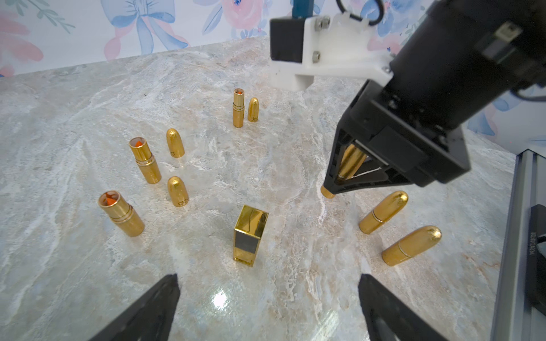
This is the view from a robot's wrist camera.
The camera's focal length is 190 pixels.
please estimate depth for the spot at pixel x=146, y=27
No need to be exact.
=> It's roughly 17 inches from the lens.
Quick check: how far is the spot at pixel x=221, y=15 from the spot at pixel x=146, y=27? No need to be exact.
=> About 8 inches apart.
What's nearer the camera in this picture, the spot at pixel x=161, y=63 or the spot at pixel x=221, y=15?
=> The spot at pixel x=161, y=63, by the look of it.
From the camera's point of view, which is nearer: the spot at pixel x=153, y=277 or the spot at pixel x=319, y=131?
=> That would be the spot at pixel x=153, y=277.
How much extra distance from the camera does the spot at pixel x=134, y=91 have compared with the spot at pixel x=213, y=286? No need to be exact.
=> About 7 inches further away.
